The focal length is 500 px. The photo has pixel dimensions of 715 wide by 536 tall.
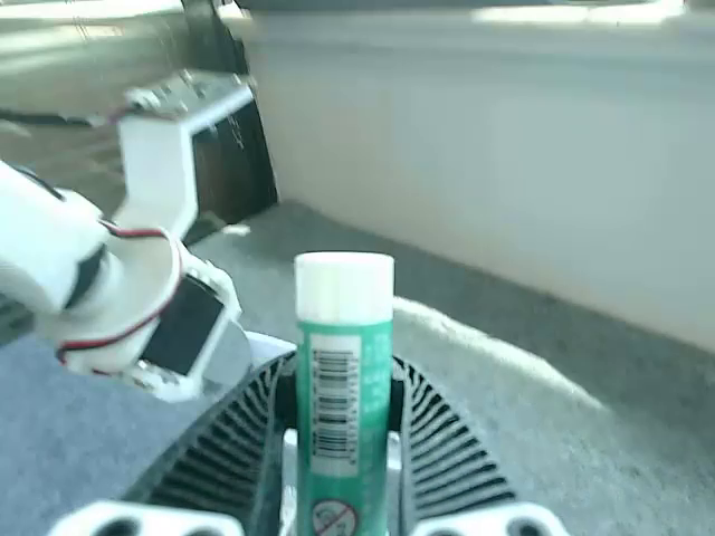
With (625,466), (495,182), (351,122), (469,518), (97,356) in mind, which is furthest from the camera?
(351,122)

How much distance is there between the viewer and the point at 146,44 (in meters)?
0.71

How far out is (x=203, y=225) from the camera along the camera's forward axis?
801mm

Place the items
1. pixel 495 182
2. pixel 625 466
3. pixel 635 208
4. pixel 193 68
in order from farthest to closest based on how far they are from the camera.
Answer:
pixel 193 68 > pixel 495 182 > pixel 635 208 > pixel 625 466

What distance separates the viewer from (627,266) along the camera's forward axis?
45.9 centimetres

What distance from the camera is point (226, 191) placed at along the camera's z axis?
2.675 feet

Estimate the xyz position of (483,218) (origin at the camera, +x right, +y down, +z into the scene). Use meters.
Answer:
(0.123, -0.054, 0.546)

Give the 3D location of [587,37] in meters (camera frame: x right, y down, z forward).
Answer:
(0.157, -0.167, 0.365)

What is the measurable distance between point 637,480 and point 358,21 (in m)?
0.46

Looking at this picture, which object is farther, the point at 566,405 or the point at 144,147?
the point at 566,405

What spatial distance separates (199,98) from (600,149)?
0.35 metres

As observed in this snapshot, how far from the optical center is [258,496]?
8.1 centimetres

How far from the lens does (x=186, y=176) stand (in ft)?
0.56

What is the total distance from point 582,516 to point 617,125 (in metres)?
0.29

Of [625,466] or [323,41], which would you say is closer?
[625,466]

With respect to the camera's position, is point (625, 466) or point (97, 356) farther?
point (625, 466)

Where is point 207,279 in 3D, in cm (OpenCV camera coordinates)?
(-5.7, 0.4, 17.7)

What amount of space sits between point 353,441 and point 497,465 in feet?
0.11

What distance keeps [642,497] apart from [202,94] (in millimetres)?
360

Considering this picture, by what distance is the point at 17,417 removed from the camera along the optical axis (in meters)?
0.48

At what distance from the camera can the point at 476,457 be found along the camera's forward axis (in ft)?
0.30

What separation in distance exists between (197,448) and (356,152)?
57.8 cm

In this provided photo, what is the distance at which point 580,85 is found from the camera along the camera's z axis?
41.0cm
